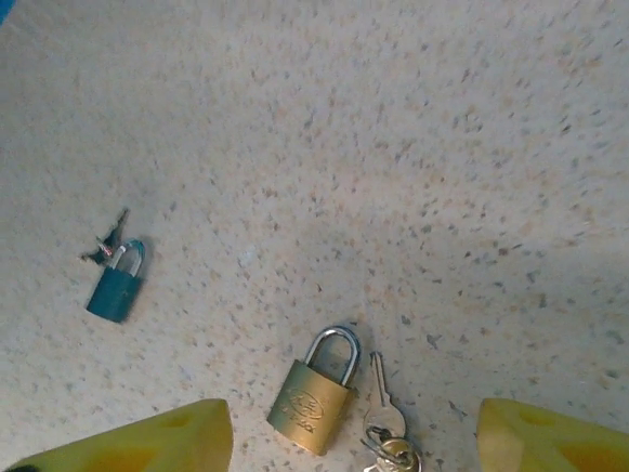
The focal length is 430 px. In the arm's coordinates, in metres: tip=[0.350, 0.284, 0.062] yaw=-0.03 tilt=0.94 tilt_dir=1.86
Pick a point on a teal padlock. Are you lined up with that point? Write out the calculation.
Teal padlock: at (116, 289)
Going straight down, the gripper lands at: (418, 430)
Error right in the image: about -0.144 m
Error up in the image: about 0.067 m
Image right, in the arm's axes = (cos(yaw), sin(yaw)) = (cos(-0.03), sin(-0.03)) = (1.000, -0.030)
Image up, in the arm's axes = (-sin(yaw), cos(yaw)) = (0.030, 1.000)
Move = error right * image right + error up * image up = -0.144 * (1.000, -0.030) + 0.067 * (0.030, 1.000) = (-0.142, 0.071) m
Target = tip + move = (0.350, 0.284) + (-0.142, 0.071) = (0.208, 0.355) m
Distance to move = sqrt((-0.142)^2 + 0.071^2) = 0.159 m
Lined up (within 0.02 m)? 0.159 >= 0.02, so no
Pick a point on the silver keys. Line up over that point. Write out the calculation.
Silver keys: at (381, 444)
Going straight down, the gripper lands at: (418, 430)
Error right in the image: about -0.012 m
Error up in the image: about -0.004 m
Image right, in the arm's axes = (cos(yaw), sin(yaw)) = (cos(-0.03), sin(-0.03)) = (1.000, -0.030)
Image up, in the arm's axes = (-sin(yaw), cos(yaw)) = (0.030, 1.000)
Move = error right * image right + error up * image up = -0.012 * (1.000, -0.030) + (-0.004) * (0.030, 1.000) = (-0.012, -0.004) m
Target = tip + move = (0.350, 0.284) + (-0.012, -0.004) = (0.338, 0.280) m
Distance to move = sqrt((-0.012)^2 + (-0.004)^2) = 0.013 m
Lined up to begin with (within 0.02 m)? 0.013 < 0.02, so yes
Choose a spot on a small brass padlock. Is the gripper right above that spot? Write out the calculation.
Small brass padlock: at (314, 395)
Going straight down, the gripper lands at: (418, 430)
Error right in the image: about -0.032 m
Error up in the image: about 0.011 m
Image right, in the arm's axes = (cos(yaw), sin(yaw)) = (cos(-0.03), sin(-0.03)) = (1.000, -0.030)
Image up, in the arm's axes = (-sin(yaw), cos(yaw)) = (0.030, 1.000)
Move = error right * image right + error up * image up = -0.032 * (1.000, -0.030) + 0.011 * (0.030, 1.000) = (-0.032, 0.012) m
Target = tip + move = (0.350, 0.284) + (-0.032, 0.012) = (0.318, 0.296) m
Distance to move = sqrt((-0.032)^2 + 0.012^2) = 0.034 m
Lined up (within 0.02 m)? 0.034 >= 0.02, so no
